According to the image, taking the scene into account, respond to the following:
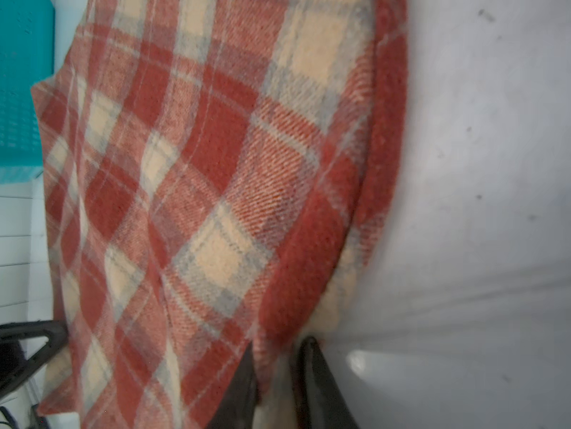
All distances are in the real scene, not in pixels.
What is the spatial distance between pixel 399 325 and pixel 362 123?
62mm

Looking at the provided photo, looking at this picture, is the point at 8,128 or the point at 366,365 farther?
the point at 8,128

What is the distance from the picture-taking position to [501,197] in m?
0.065

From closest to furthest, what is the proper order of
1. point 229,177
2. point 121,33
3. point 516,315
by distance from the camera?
point 516,315
point 229,177
point 121,33

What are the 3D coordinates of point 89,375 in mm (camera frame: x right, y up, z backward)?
(-179, -137, -216)

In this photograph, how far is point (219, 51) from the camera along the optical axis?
0.374 ft

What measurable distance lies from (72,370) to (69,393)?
0.082ft

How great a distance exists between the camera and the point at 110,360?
18.7cm

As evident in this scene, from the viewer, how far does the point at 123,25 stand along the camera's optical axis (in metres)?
0.175

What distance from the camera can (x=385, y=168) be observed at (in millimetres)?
76

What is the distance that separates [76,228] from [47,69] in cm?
33.2

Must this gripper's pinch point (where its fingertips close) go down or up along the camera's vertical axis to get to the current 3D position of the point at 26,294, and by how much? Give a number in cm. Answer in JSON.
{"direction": "down", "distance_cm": 12.0}

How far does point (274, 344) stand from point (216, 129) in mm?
92

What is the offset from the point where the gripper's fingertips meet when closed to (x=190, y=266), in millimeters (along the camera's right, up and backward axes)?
(-47, 24, -28)

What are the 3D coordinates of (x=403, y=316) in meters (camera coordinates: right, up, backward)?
(0.038, -0.031, -0.079)

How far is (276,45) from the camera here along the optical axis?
0.304 ft

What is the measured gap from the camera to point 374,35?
73mm

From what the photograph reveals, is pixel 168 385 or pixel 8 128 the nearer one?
pixel 168 385

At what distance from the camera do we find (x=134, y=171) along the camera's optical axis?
168 millimetres

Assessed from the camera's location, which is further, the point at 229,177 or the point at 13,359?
the point at 13,359

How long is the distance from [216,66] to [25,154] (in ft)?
1.490

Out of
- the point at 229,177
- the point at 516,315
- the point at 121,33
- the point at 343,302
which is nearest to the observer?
the point at 516,315

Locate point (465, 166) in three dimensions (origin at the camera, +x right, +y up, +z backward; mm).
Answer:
(52, 13, -69)

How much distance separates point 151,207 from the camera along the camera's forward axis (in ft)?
0.483

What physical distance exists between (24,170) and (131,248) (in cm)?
41.6

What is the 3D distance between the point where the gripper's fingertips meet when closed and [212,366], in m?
0.041

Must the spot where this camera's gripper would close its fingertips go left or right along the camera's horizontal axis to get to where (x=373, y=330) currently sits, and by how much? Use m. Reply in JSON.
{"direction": "right", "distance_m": 0.033}
